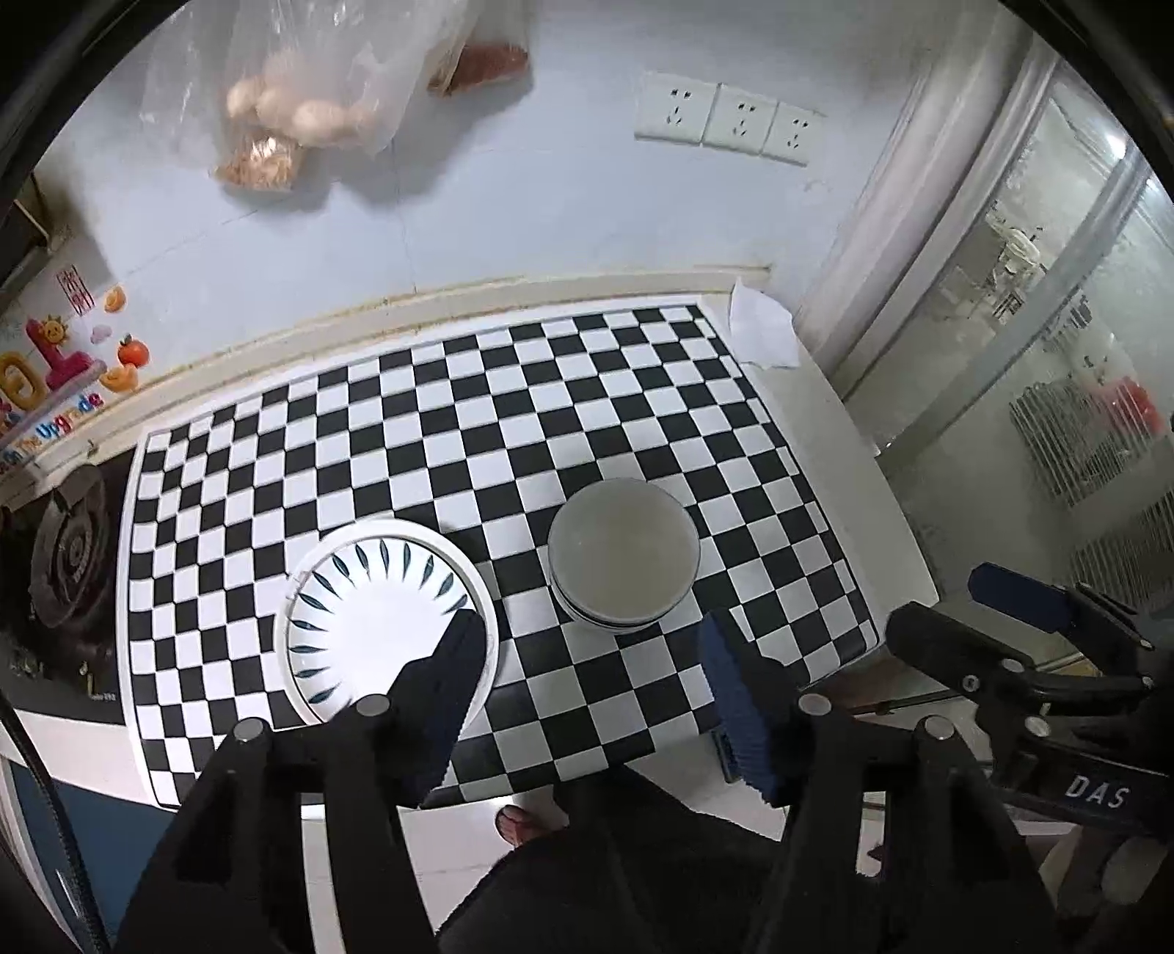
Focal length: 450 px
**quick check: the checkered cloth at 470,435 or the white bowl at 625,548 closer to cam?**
white bowl

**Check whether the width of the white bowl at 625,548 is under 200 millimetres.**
Yes.

